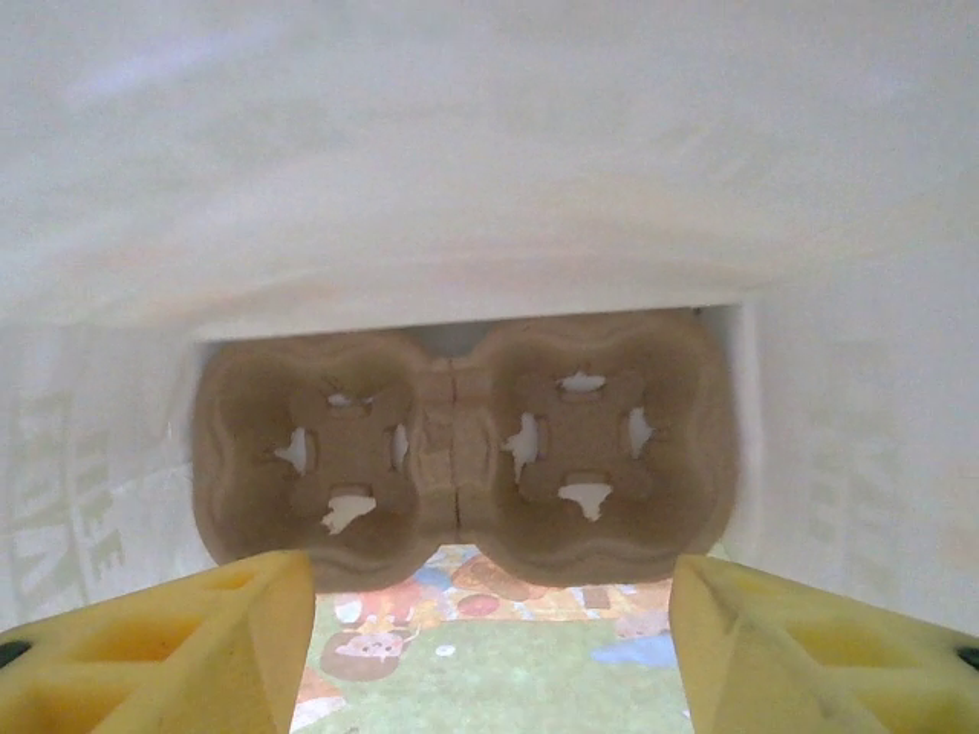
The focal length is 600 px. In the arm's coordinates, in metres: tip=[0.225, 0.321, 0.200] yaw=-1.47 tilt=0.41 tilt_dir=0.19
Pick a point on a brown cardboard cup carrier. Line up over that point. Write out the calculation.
Brown cardboard cup carrier: pixel (459, 451)
Spot straight below the gripper: (507, 427)
Offset right in the image ≈ -0.018 m
Offset up in the image ≈ -0.008 m
Image right, in the arm's axes = (cos(yaw), sin(yaw)) = (cos(-1.47), sin(-1.47)) = (0.101, -0.995)
Image up, in the arm's axes = (-sin(yaw), cos(yaw)) = (0.995, 0.101)
Move = offset right × image right + offset up × image up = -0.018 × (0.101, -0.995) + (-0.008) × (0.995, 0.101) = (-0.010, 0.017) m
Target = tip + move = (0.225, 0.321) + (-0.010, 0.017) = (0.215, 0.338) m
Distance to move = √((-0.010)² + 0.017²) = 0.01972 m
Already lined up (within 0.02 m)? 0.01972 < 0.02, so yes
